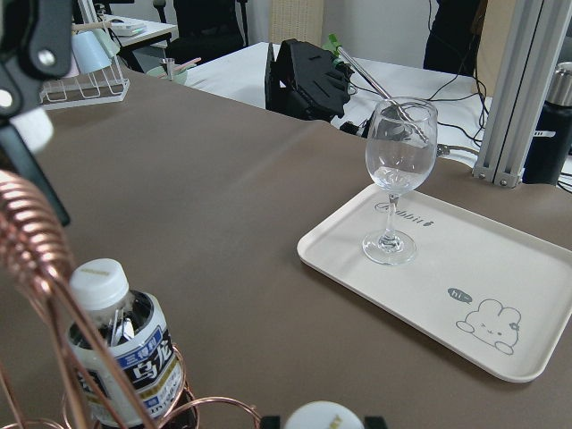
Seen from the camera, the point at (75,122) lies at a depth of 95.8 cm.
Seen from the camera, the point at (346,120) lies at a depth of 111.0 cm.
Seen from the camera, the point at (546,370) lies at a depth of 40.1 cm.
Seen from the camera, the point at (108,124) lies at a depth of 93.5 cm.
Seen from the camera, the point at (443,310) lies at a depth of 46.3 cm.
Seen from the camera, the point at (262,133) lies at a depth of 84.4 cm.
